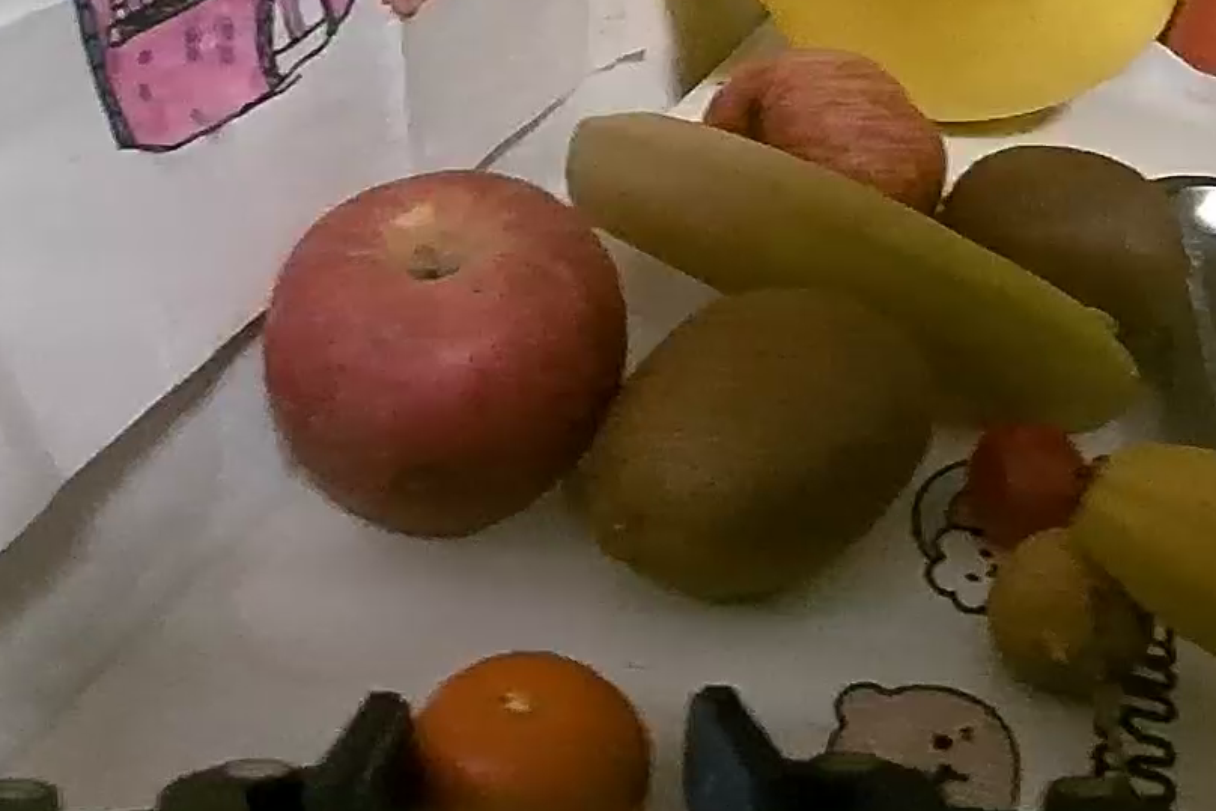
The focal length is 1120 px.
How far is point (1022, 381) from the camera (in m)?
0.22
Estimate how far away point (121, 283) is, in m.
0.17
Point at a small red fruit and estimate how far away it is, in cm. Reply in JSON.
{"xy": [1027, 470], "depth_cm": 19.5}
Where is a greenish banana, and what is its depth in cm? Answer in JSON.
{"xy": [840, 282], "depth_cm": 21.3}
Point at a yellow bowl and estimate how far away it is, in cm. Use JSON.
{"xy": [991, 9], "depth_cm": 32.4}
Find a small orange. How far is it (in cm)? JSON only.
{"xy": [530, 763], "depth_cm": 13.2}
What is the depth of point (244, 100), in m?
0.19
